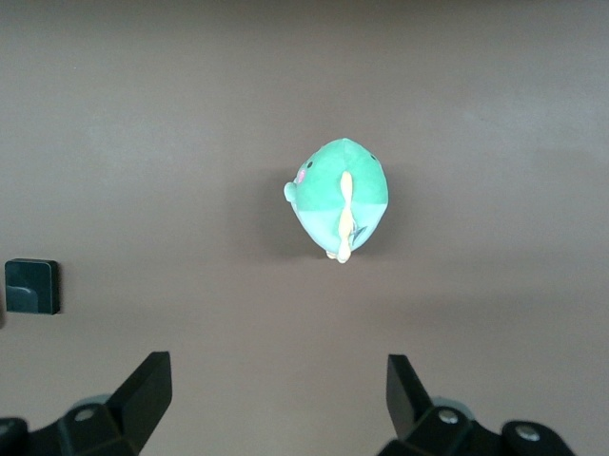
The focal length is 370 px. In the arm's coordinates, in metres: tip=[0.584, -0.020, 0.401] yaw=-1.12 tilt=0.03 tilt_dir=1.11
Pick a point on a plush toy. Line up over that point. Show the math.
Plush toy: pixel (337, 194)
Going straight down, the gripper lands at: (302, 244)
Offset right in the image ≈ 0.040 m
Offset up in the image ≈ 0.075 m
Image right, in the arm's axes = (cos(yaw), sin(yaw)) = (cos(-1.12), sin(-1.12)) = (0.436, -0.900)
Image up, in the arm's axes = (-sin(yaw), cos(yaw)) = (0.900, 0.436)
Move = offset right · image right + offset up · image up = 0.040 · (0.436, -0.900) + 0.075 · (0.900, 0.436) = (0.085, -0.003) m
New position = tip + move = (0.584, -0.020) + (0.085, -0.003) = (0.669, -0.023) m
Distance to move = √(0.085² + (-0.003)²) = 0.085 m
Lined up before moving (within 0.02 m)? 0.085 ≥ 0.02, so no
